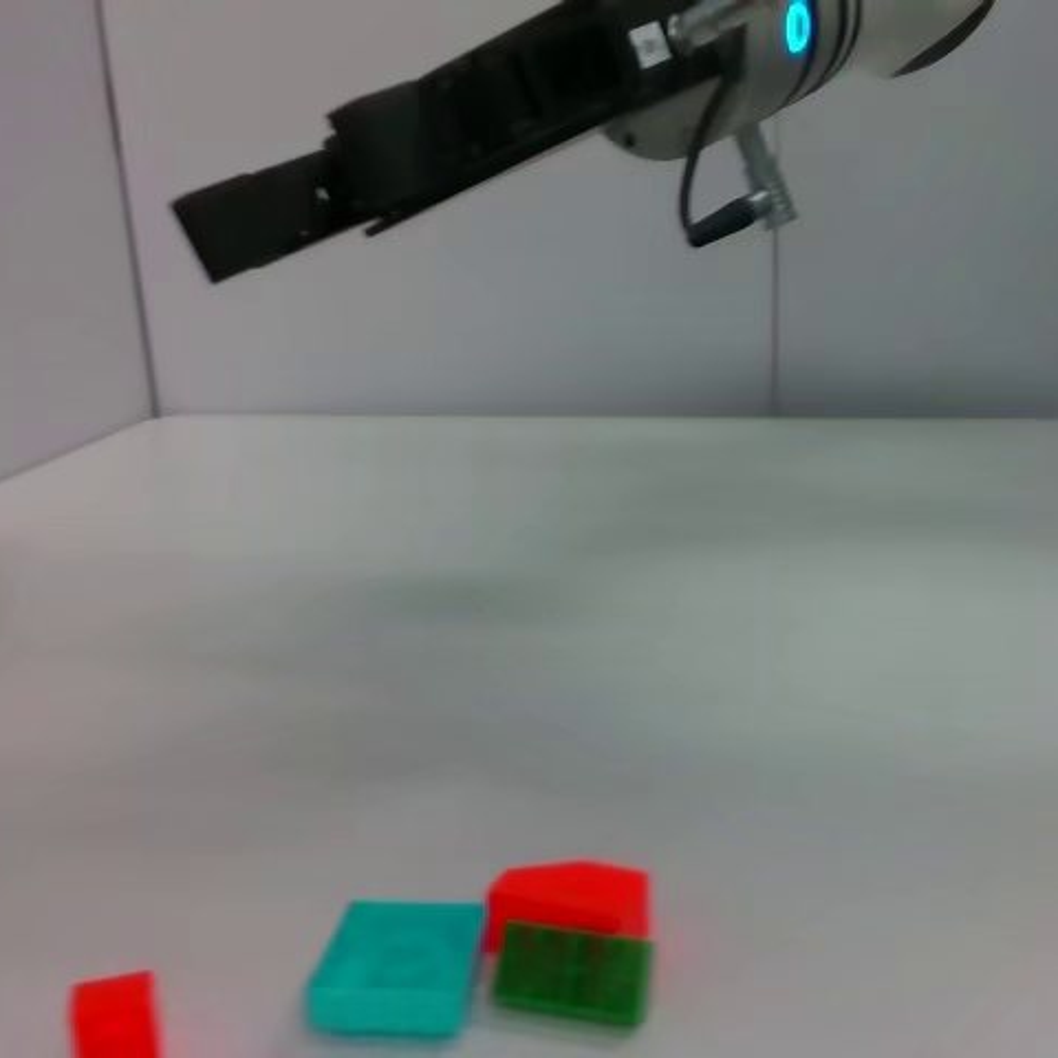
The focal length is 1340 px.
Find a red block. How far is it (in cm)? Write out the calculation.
Pixel: (596, 898)
Edges: (489, 910), (649, 896)
Apparent size = √((649 − 489)² + (910 − 896)²) = 161 px
True size ≈ 3.5 cm
Depth = focal length × true size / apparent size = 1340 × 3.5 / 161 = 29.1 cm
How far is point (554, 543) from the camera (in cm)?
57.9
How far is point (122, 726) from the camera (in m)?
0.420
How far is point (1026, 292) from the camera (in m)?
0.764
